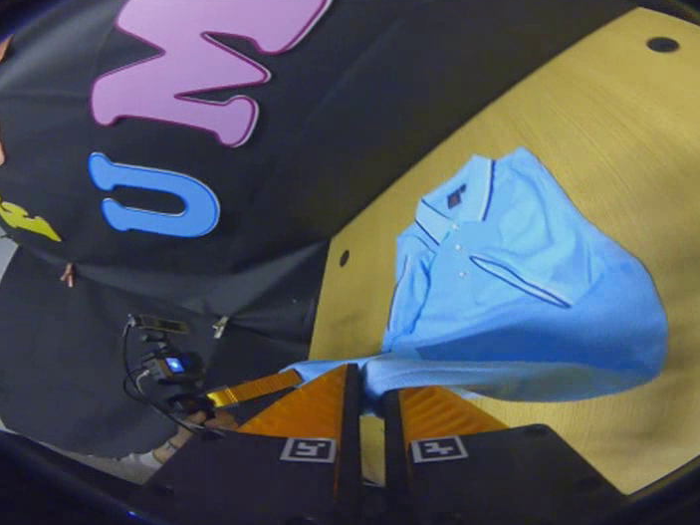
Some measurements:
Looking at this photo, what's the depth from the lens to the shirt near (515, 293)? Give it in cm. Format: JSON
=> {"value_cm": 29.6}
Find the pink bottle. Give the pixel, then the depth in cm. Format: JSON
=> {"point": null, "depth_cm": null}
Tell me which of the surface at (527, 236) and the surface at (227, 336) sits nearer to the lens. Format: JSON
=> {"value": "surface at (527, 236)"}
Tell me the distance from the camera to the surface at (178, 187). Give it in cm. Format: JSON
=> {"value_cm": 57.9}
